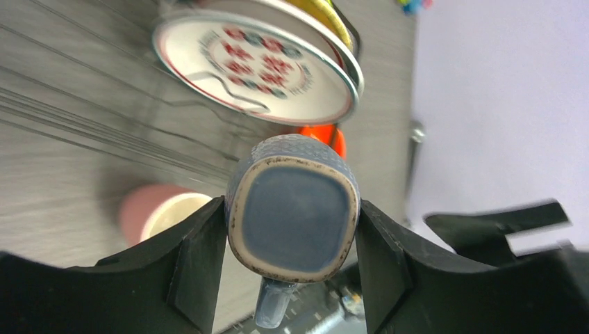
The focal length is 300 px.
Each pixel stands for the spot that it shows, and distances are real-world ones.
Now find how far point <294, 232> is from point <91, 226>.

~28.4 cm

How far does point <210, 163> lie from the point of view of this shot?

~39.3 cm

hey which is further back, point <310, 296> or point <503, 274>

point <310, 296>

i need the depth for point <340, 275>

~64.7 cm

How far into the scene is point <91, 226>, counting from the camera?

~30.4 cm

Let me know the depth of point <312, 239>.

~11.4 cm

